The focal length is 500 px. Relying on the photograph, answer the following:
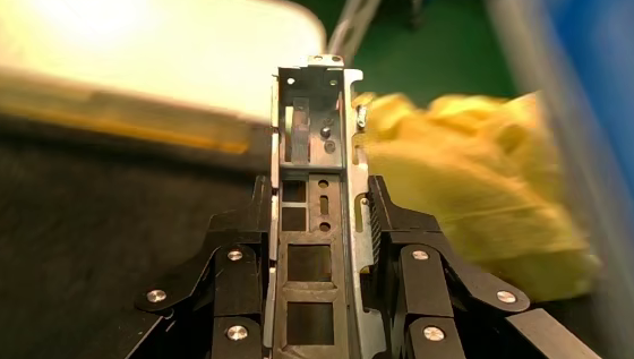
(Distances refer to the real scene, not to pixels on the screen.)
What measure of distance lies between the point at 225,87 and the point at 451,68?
6.056ft

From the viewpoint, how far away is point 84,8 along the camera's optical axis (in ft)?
1.71

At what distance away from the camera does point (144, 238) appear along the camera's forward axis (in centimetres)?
37.9

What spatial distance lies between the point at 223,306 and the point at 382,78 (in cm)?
197.8

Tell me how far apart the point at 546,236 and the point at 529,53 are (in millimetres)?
264

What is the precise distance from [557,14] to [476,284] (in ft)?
0.62

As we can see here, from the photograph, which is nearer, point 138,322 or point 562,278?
point 138,322

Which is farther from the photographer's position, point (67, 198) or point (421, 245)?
point (67, 198)

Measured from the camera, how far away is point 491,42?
2436 millimetres

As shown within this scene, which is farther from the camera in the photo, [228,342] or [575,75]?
[575,75]

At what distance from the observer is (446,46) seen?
228.0cm

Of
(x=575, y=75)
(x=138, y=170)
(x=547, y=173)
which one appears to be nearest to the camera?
(x=575, y=75)

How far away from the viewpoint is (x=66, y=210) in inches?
14.58

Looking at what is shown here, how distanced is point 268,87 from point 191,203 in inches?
7.50

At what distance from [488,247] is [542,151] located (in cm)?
18.3

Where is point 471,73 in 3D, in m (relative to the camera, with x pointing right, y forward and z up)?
(0.683, 2.231, 0.472)

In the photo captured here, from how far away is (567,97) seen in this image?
230 millimetres

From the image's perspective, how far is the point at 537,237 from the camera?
0.46 m

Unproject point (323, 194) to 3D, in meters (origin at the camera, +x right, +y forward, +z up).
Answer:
(0.002, 0.150, -0.005)

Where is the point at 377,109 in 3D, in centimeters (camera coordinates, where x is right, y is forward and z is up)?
(7.7, 64.5, 9.0)

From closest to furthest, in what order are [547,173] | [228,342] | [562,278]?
[228,342] < [562,278] < [547,173]

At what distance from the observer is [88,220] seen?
1.220ft

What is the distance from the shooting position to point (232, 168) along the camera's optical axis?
442 mm
